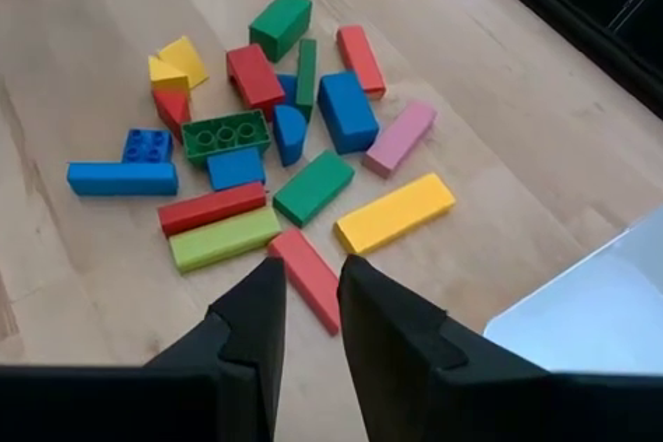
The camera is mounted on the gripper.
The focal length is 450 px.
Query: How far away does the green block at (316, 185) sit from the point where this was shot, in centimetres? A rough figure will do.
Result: 34
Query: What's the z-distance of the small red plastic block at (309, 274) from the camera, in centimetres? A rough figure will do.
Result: 30
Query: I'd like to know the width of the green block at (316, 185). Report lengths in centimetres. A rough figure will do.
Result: 3
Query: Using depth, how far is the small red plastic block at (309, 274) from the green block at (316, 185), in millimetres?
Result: 70
